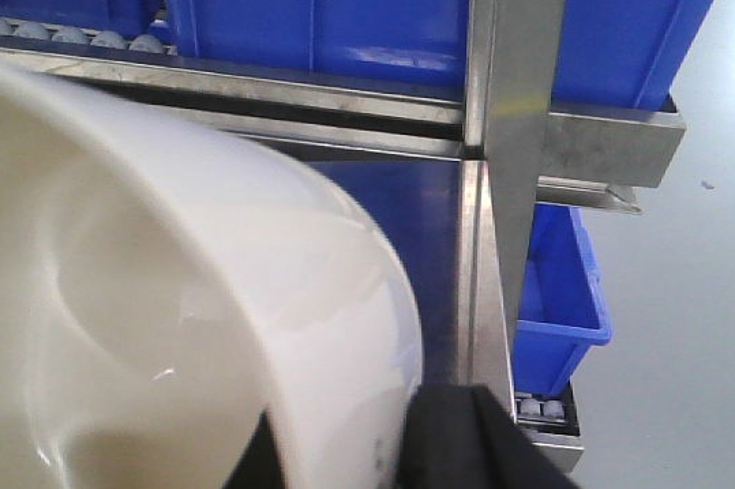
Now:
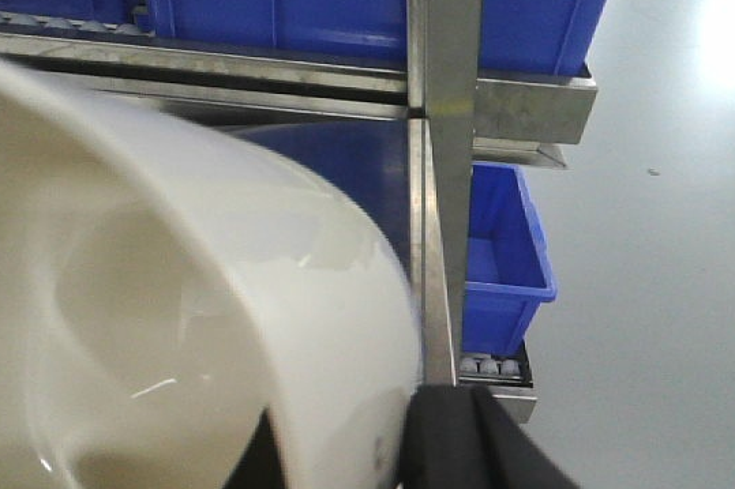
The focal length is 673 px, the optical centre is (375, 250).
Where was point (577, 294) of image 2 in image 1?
[623, 321]
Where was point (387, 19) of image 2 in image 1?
[444, 39]
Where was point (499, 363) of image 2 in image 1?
[541, 403]
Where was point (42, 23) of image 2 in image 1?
[52, 33]
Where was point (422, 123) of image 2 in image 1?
[478, 165]
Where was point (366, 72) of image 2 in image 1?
[415, 101]
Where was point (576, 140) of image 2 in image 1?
[655, 184]
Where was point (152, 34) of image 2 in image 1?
[172, 51]
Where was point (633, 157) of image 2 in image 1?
[686, 169]
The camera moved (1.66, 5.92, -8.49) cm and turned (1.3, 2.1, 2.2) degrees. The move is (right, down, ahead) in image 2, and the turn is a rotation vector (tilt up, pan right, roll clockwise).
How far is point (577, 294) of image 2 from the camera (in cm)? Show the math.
In image 1: (623, 321)
Lens distortion: small
Without the rotation = (623, 321) rotated by (-1.3, -2.1, -2.2) degrees = (599, 326)
Disparity in y = 326 - 294 = 32 px
Pixels from centre = 326 - 250 = 76 px
Depth = (focal length * move down - pixels from centre * move ahead) / disparity = (673 * 5.92 - 76 * (-8.49)) / 32 = (3984.16 - (-645.24)) / 32 = 4629.4 / 32 = 144.7 cm
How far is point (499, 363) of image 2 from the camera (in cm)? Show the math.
In image 1: (541, 403)
Lens distortion: small
Without the rotation = (541, 403) rotated by (-1.3, -2.1, -2.2) degrees = (522, 412)
Disparity in y = 412 - 363 = 49 px
Pixels from centre = 412 - 250 = 162 px
Depth = (focal length * move down - pixels from centre * move ahead) / disparity = (673 * 5.92 - 162 * (-8.49)) / 49 = (3984.16 - (-1375.38)) / 49 = 5359.54 / 49 = 109.4 cm
